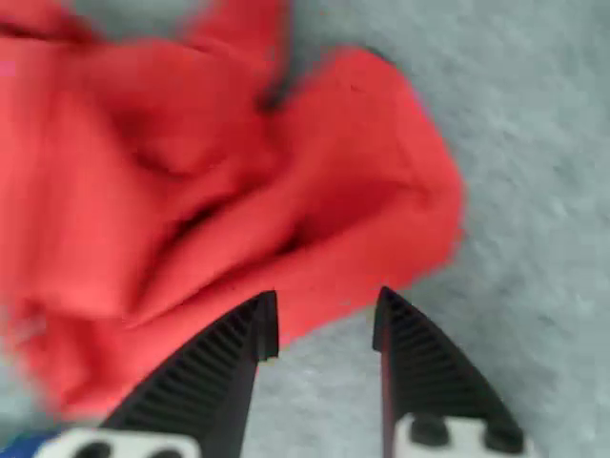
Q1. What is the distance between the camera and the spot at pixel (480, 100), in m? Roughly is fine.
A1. 0.16 m

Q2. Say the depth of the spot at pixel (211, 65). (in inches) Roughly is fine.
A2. 6 in

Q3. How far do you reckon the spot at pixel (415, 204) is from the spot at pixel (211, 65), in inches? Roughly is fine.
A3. 4 in

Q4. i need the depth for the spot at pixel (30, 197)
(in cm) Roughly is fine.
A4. 18 cm

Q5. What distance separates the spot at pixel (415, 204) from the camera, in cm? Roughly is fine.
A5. 18 cm

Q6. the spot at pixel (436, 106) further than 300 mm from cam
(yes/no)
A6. No

